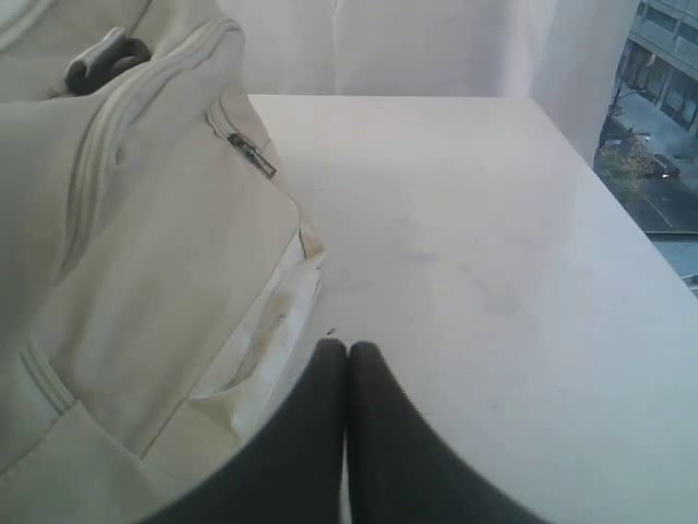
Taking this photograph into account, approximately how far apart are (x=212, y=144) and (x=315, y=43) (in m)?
0.45

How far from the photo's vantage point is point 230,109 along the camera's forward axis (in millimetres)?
389

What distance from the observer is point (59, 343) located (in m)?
0.24

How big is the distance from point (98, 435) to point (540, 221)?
376mm

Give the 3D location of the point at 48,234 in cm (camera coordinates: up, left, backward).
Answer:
(0.2, 10.2, -18.5)

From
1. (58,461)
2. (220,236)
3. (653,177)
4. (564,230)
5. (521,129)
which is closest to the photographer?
(58,461)

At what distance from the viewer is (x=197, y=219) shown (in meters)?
0.32

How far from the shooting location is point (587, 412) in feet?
1.02

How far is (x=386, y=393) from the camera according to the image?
0.09 meters

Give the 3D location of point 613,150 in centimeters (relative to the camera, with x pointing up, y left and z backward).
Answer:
(37.9, -111.1, -227.0)

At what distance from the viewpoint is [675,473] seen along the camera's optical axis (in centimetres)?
28.1

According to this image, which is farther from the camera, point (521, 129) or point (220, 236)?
point (521, 129)

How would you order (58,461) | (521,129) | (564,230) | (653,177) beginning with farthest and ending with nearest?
1. (653,177)
2. (521,129)
3. (564,230)
4. (58,461)

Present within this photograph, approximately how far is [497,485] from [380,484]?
23.9cm

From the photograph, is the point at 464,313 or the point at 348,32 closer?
the point at 464,313

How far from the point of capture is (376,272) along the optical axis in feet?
1.36

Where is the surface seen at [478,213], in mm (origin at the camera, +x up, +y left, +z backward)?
(25, -117, -483)

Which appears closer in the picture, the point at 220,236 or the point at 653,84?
the point at 220,236

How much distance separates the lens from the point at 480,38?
74.9cm

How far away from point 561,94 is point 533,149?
0.20 meters

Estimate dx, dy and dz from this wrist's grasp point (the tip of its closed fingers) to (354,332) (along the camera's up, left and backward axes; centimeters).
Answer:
(-3.0, -0.5, -24.2)

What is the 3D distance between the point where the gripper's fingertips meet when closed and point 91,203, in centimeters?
12.3

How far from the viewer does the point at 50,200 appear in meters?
0.18

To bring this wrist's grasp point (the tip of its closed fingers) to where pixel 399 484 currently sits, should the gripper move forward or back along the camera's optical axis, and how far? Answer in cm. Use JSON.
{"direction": "back", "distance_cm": 5.3}

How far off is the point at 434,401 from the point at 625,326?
0.494ft

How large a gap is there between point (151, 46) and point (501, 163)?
0.39 m

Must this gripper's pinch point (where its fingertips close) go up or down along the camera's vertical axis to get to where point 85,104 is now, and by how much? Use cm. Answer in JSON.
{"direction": "up", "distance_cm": 8.4}
